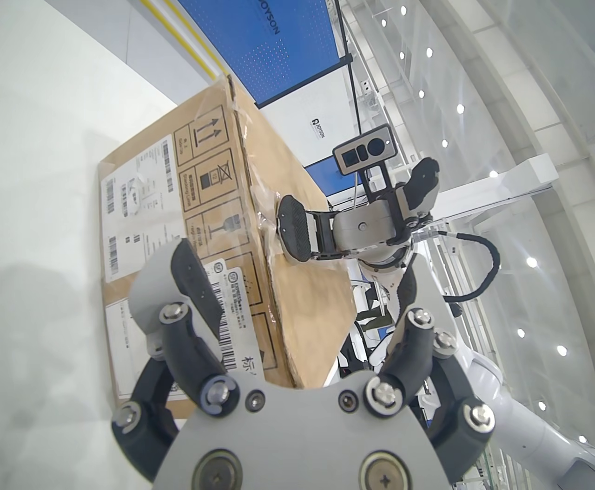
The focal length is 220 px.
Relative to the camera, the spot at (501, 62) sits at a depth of 425 centimeters.
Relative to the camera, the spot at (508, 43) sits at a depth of 420 centimeters.
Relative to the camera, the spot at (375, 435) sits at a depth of 5 centimeters.
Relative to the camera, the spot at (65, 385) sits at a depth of 15 centimeters.
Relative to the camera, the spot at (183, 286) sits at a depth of 8 centimeters.
